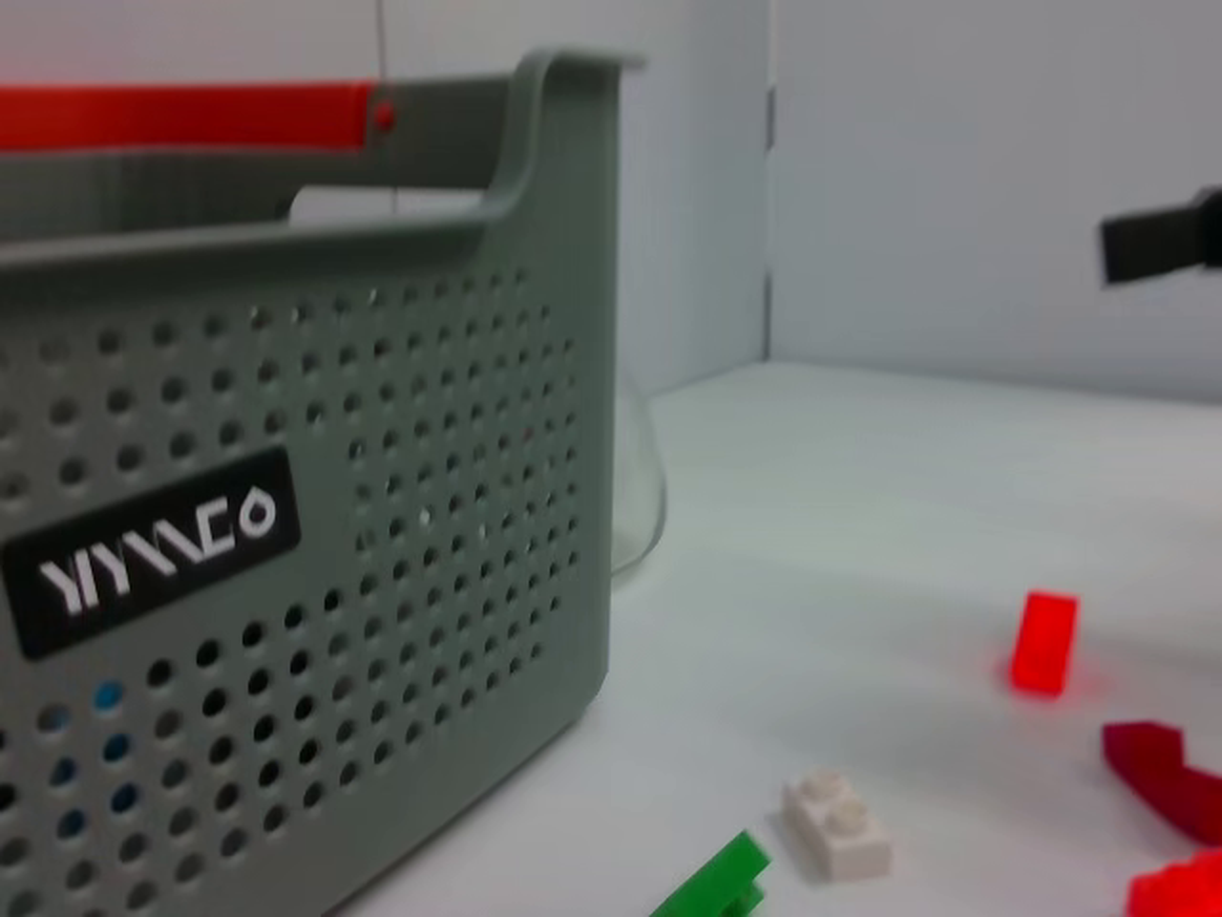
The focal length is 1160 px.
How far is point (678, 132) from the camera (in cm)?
78.1
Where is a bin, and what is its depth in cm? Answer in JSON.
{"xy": [287, 574], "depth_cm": 23.3}
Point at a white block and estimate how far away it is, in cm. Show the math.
Location: (837, 826)
Edges: (807, 776), (869, 878)
Apparent size = √((869 - 807)² + (878 - 776)²) = 119 px
Actual size ≈ 2.9 cm
Depth = focal length × actual size / apparent size = 1160 × 2.9 / 119 = 28.3 cm
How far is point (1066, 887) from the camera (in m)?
0.277
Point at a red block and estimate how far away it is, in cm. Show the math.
Location: (1041, 640)
Edges: (1034, 694), (1057, 595)
Apparent size = √((1057 - 1034)² + (694 - 595)²) = 102 px
Actual size ≈ 3.3 cm
Depth = focal length × actual size / apparent size = 1160 × 3.3 / 102 = 37.5 cm
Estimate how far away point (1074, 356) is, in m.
0.802
